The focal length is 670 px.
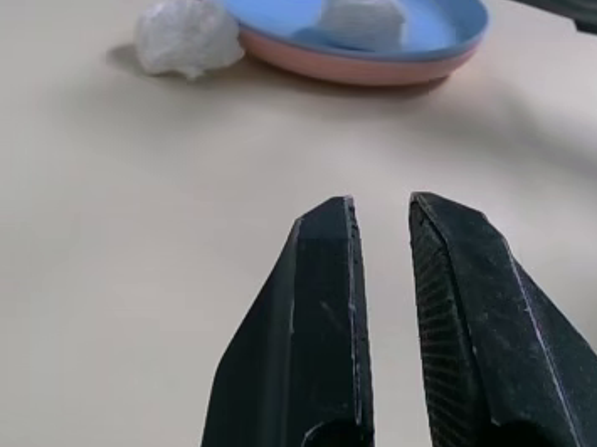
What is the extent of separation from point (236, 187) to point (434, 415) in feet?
0.717

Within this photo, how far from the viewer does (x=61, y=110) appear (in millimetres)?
322

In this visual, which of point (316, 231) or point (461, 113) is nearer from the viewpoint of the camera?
point (316, 231)

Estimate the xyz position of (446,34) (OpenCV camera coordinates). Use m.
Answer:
(0.102, -0.130, 0.440)

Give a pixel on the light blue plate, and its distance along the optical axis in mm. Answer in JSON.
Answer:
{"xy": [459, 14], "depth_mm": 447}

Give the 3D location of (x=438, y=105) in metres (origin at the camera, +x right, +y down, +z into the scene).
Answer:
(0.082, -0.069, 0.377)

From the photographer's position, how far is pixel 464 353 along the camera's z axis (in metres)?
0.065

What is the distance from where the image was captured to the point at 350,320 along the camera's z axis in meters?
0.069

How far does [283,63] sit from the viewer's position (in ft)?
1.224

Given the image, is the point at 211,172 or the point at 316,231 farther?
the point at 211,172

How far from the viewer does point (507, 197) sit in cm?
31.4

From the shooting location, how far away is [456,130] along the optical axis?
357mm

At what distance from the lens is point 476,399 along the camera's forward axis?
61 mm

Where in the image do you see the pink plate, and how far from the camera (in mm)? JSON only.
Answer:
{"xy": [355, 69], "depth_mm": 370}

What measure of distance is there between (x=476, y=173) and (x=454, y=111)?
0.062m

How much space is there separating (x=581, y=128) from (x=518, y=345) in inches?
14.09

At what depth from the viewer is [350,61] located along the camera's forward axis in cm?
36.6

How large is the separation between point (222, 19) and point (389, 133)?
11.5cm
